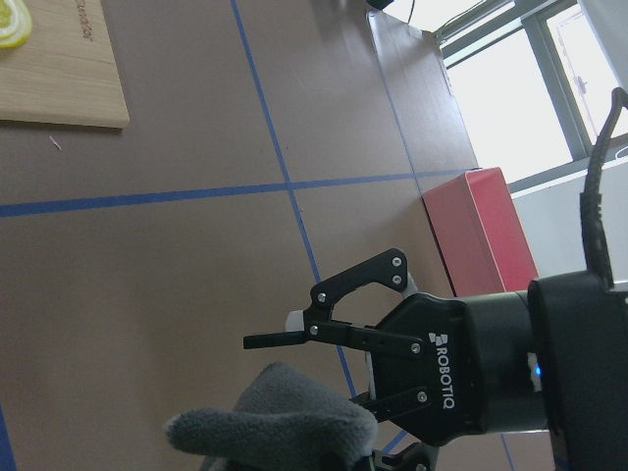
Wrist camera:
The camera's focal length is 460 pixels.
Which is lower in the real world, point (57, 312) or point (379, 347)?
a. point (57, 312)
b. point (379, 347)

a.

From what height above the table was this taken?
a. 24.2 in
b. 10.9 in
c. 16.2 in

c.

